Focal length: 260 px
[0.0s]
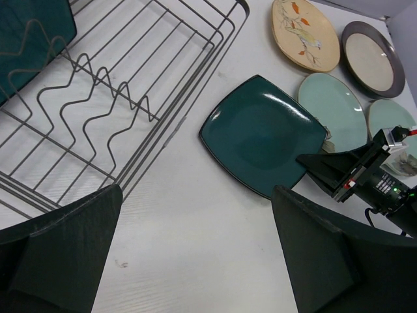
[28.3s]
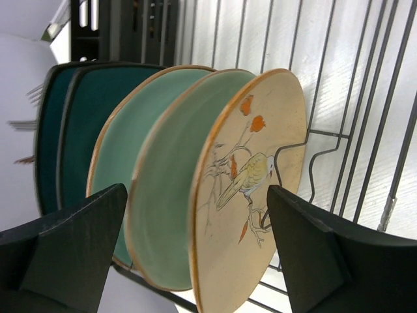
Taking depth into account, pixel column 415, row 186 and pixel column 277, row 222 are 21.1 cm apart.
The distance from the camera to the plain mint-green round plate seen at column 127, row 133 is 16.9 cm.
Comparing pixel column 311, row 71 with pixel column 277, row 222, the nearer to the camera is pixel column 277, row 222.
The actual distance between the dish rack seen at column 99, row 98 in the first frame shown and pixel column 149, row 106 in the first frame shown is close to 7.6 cm.
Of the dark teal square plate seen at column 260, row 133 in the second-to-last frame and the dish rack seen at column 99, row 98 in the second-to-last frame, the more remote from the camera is the dark teal square plate.
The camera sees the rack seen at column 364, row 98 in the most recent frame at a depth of 25.7 cm.
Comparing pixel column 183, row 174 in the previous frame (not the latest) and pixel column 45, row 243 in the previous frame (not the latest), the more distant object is pixel column 183, row 174 in the previous frame (not the latest).
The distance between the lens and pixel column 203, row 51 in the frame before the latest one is 46.9 cm.
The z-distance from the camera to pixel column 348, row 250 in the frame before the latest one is 7.1 cm.
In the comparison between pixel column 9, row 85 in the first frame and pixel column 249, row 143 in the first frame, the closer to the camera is pixel column 9, row 85 in the first frame.
